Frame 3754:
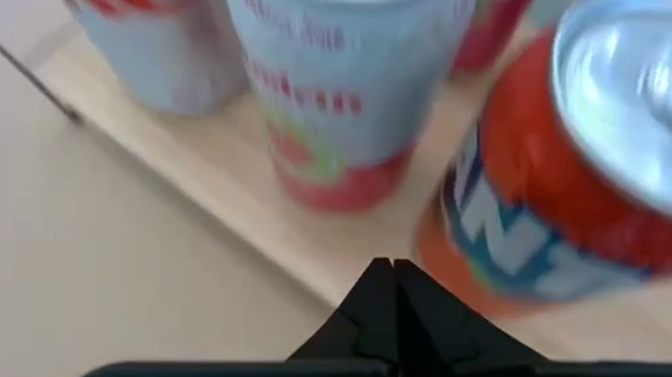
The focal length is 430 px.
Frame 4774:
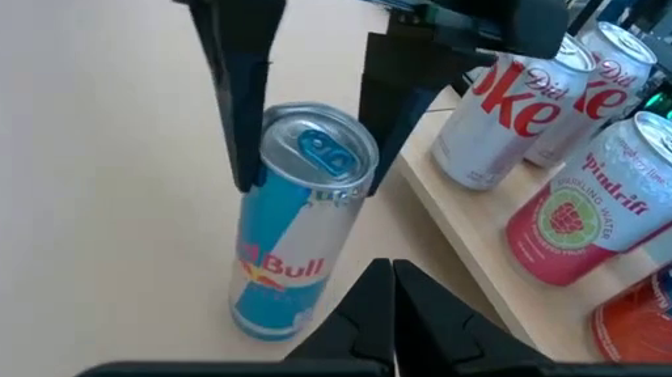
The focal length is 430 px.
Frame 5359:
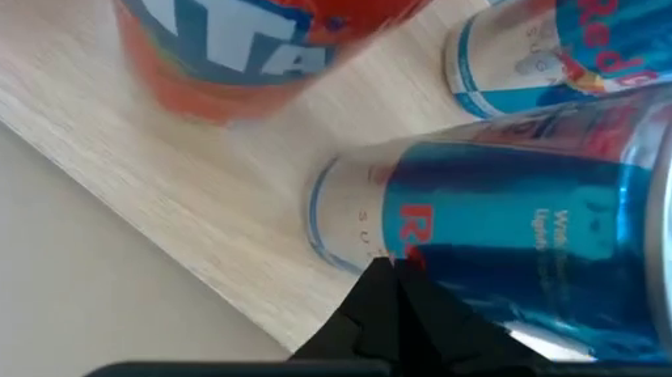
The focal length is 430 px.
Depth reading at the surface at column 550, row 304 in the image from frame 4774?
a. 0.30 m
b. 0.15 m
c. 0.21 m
a
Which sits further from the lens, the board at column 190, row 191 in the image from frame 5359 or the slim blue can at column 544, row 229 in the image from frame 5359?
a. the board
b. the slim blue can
a
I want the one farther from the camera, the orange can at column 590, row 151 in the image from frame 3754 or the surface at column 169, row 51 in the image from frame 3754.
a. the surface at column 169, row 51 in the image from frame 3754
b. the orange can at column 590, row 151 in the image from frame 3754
a
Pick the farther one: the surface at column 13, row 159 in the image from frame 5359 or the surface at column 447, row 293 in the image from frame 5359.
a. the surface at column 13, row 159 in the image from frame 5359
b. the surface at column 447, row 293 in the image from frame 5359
a
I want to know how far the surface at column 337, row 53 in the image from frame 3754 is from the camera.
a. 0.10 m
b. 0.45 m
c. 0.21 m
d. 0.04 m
a
